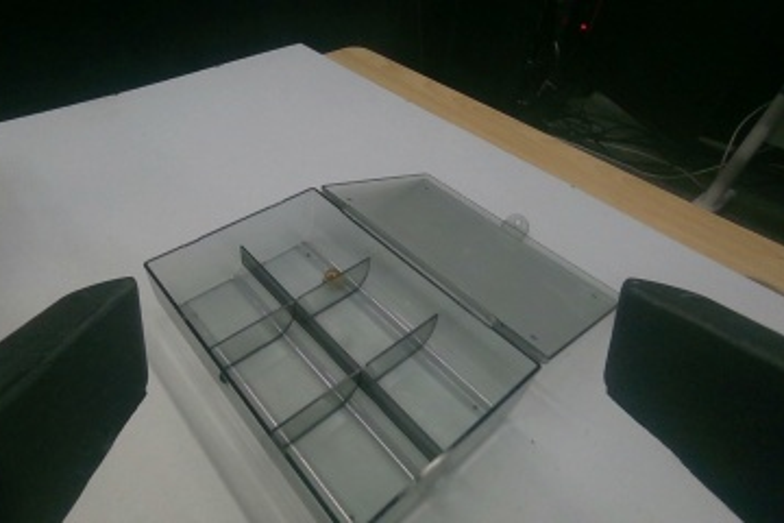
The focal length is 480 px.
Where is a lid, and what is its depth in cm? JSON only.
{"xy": [541, 301], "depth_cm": 31.7}
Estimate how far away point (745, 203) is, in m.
1.423
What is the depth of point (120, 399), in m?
0.080
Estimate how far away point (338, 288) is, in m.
0.306
